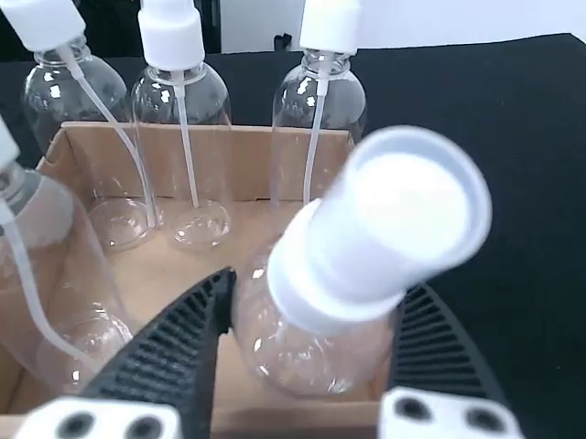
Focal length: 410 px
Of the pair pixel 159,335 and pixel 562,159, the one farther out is pixel 562,159.
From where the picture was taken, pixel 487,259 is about 23.0 centimetres away.
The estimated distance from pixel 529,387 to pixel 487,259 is 7.0 centimetres.
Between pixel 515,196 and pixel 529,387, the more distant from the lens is pixel 515,196.
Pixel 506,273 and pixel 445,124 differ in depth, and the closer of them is pixel 506,273.
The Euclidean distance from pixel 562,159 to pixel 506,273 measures 12.8 centimetres.
